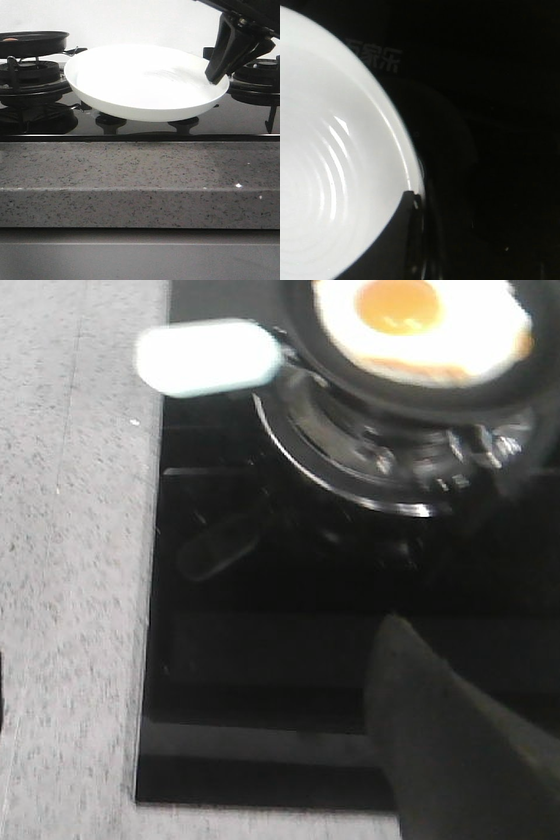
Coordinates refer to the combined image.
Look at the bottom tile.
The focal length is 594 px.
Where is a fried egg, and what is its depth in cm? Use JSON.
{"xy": [417, 323], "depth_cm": 29.6}
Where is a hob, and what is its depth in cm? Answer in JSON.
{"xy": [266, 669], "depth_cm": 30.3}
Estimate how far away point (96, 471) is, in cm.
35.9
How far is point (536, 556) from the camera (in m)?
0.32
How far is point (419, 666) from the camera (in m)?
0.10
